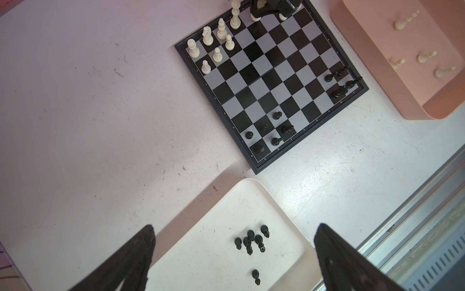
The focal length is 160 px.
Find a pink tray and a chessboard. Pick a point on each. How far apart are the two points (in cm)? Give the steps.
Pink tray: pixel (425, 97), depth: about 31.4 cm
Chessboard: pixel (267, 78), depth: about 28.3 cm
Difference across the image: about 31.4 cm
Depth difference = 31.4 - 28.3 = 3.1 cm
Straight-line distance = sqrt(difference across the image^2 + depth difference^2) = sqrt(31.4^2 + 3.1^2) = 31.6 cm
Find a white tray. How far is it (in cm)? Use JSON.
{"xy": [204, 263], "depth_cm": 27.6}
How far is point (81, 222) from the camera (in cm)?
27.6
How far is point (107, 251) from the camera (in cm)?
27.5
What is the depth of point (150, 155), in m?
0.288
